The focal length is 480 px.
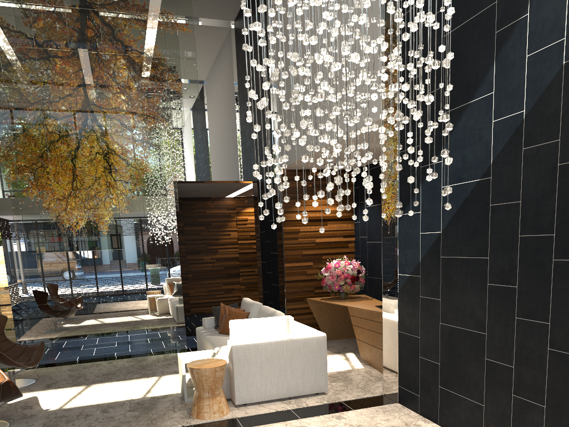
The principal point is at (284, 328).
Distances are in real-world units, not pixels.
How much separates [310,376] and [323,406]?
374mm

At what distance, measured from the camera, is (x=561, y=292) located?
290 cm

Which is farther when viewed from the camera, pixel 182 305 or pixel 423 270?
pixel 182 305

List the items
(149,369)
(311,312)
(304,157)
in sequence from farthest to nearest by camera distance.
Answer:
(311,312)
(149,369)
(304,157)

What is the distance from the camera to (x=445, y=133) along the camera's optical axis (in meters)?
2.69

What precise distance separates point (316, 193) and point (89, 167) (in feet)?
11.6

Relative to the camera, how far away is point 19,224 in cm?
781

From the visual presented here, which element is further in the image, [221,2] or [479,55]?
[221,2]

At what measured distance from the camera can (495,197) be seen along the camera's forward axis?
3334mm

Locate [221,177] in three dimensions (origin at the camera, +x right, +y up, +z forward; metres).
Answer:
(-1.14, 2.75, 8.70)

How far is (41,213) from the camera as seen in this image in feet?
23.2

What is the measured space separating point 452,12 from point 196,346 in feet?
20.5

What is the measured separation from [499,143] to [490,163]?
141 millimetres

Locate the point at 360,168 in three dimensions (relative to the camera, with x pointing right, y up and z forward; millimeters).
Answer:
(1238, 2599, 7764)

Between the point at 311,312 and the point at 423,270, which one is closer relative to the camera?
the point at 423,270

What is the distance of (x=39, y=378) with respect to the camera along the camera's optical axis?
641 cm

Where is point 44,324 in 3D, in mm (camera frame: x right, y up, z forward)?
(-4080, 72, 8153)

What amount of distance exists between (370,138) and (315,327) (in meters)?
3.49

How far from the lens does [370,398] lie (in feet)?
16.5

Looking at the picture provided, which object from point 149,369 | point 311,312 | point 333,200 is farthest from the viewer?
point 311,312

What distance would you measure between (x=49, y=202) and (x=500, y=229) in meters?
6.34

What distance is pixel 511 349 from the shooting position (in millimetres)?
3331

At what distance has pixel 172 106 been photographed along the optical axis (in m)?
8.26
